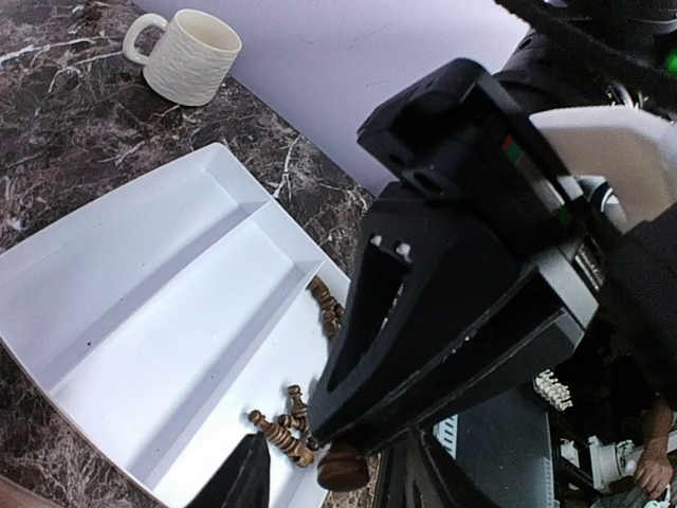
Looking through the camera, the spot at pixel (x=505, y=105) is about 7.1 cm away.
From the lens, the spot at pixel (x=260, y=415) is about 25.4 cm away.
The camera is separated from the spot at pixel (x=146, y=394) by 21.2 cm.
The z-distance from the camera to the spot at pixel (x=342, y=460) is 9.4 cm.
Looking through the camera, the spot at pixel (x=120, y=145) is about 29.7 cm away.
Looking through the camera, the spot at pixel (x=426, y=65) is about 49.1 cm away.
In camera coordinates, the spot at pixel (x=492, y=29) has a depth of 42.9 cm.
